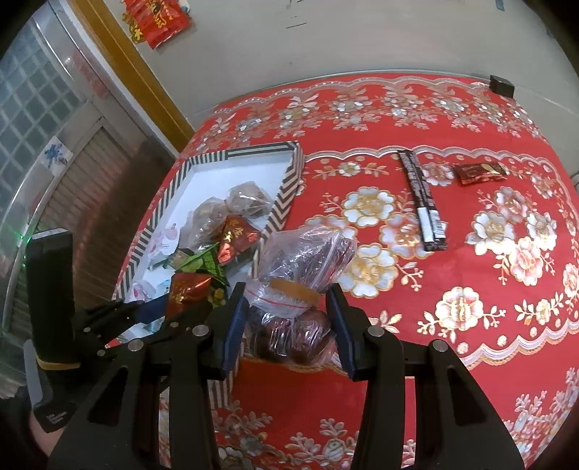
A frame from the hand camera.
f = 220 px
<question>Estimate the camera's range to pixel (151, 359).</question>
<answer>I'd estimate 0.060 meters.</answer>
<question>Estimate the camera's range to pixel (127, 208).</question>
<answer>I'd estimate 0.528 meters.</answer>
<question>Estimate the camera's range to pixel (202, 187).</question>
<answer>I'd estimate 0.356 meters.</answer>
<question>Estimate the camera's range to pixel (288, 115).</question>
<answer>I'd estimate 0.390 meters.</answer>
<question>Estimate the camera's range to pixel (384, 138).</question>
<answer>I'd estimate 0.282 meters.</answer>
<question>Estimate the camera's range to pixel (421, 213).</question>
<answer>I'd estimate 0.203 meters.</answer>
